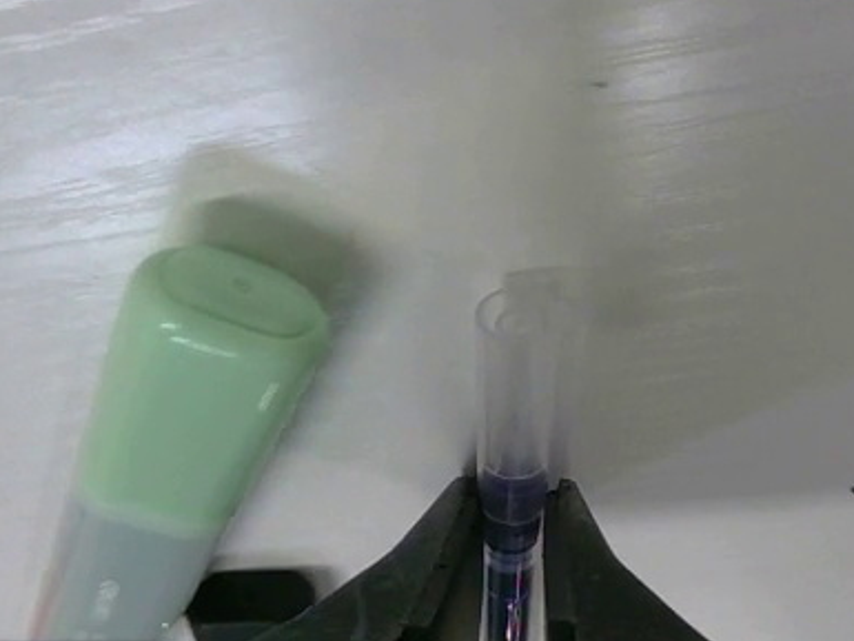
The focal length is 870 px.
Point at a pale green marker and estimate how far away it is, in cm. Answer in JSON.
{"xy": [220, 338], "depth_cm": 10.0}
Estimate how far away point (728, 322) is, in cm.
12.6
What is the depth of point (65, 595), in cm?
14.3
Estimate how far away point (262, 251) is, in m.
0.11
